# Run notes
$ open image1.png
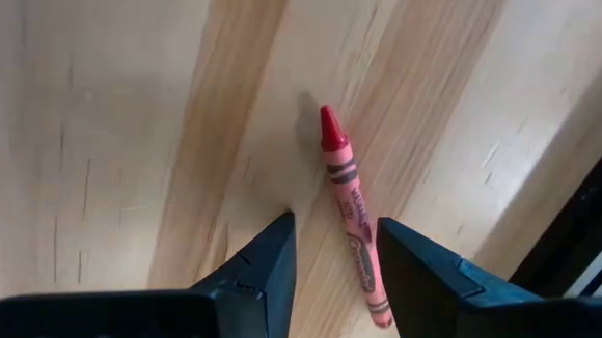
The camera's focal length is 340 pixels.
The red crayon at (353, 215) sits 10.8 cm from the camera.
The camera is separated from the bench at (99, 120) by 9.0 cm.
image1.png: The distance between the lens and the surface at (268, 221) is 11.1 cm.
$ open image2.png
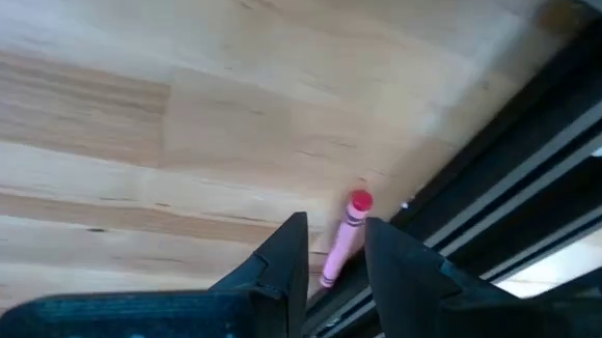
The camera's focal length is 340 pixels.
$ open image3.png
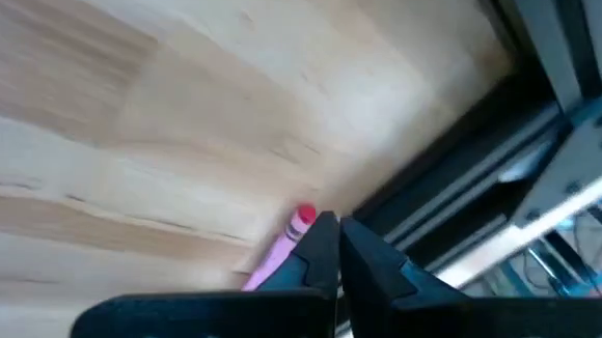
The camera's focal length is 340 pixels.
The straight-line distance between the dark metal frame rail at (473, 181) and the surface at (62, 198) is 13.9 cm.
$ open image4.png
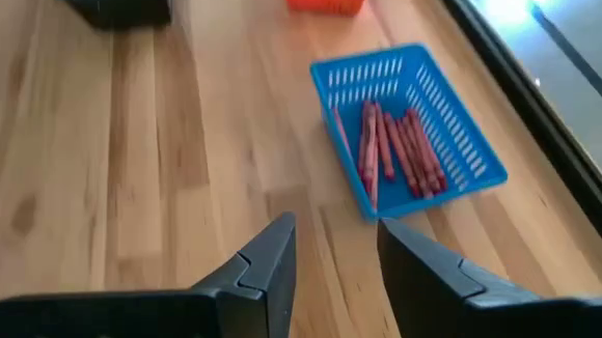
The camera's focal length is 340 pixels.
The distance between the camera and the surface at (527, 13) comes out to 174.9 cm.
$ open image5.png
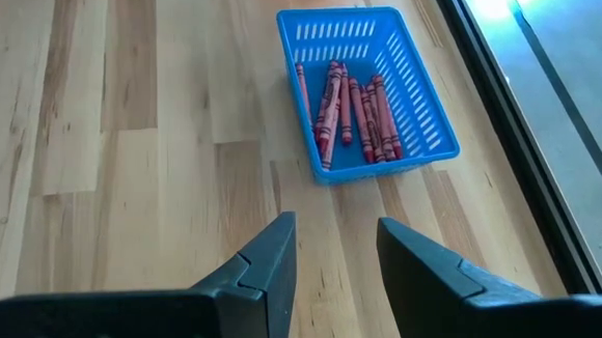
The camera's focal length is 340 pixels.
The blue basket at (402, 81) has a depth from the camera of 30.0 cm.
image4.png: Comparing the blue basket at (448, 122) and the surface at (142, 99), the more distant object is the surface at (142, 99).
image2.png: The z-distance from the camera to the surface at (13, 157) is 11.1 cm.
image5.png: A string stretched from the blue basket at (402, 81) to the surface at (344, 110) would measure 5.8 cm.
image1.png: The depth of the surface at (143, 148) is 9.5 cm.
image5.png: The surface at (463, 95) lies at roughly 34.7 cm from the camera.
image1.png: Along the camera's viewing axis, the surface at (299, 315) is 13.3 cm out.
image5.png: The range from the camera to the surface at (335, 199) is 28.0 cm.
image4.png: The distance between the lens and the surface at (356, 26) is 40.7 cm.
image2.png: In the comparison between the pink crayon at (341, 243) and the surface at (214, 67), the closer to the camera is the surface at (214, 67).
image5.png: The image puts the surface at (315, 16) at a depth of 28.9 cm.
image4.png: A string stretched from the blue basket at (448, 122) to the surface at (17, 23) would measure 48.8 cm.
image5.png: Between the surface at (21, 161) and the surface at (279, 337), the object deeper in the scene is the surface at (21, 161).
